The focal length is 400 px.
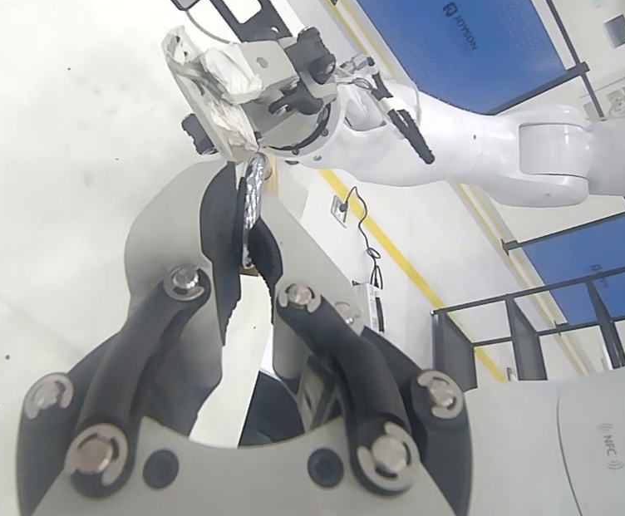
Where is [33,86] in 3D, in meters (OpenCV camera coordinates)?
(-0.187, -0.113, 0.228)

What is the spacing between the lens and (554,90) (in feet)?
9.95

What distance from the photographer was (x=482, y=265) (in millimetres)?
3532

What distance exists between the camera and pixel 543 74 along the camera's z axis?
282.6 centimetres

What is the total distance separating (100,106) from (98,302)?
147 mm

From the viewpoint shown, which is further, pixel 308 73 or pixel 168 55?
pixel 308 73

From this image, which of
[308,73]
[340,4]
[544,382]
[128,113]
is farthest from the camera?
[340,4]

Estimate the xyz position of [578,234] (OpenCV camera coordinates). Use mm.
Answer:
(2394, -218, 3876)

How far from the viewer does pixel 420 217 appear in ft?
8.91

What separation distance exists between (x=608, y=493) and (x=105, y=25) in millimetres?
571

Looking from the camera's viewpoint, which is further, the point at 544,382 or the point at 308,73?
the point at 544,382

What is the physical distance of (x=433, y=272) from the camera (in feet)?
8.60

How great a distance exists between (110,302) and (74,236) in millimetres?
49

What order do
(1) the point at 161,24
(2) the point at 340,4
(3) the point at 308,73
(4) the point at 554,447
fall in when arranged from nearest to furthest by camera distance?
(3) the point at 308,73
(1) the point at 161,24
(4) the point at 554,447
(2) the point at 340,4

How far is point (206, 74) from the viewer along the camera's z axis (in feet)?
0.45

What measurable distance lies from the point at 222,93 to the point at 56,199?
6.25 inches

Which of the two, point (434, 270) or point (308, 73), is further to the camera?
point (434, 270)

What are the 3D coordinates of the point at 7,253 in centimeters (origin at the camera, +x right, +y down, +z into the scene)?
(-17.1, 0.0, 20.2)

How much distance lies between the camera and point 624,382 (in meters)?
0.42

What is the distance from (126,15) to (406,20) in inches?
115.39

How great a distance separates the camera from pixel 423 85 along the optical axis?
306.5 cm

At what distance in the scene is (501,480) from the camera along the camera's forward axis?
1.388 feet

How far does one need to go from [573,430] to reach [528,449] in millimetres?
44
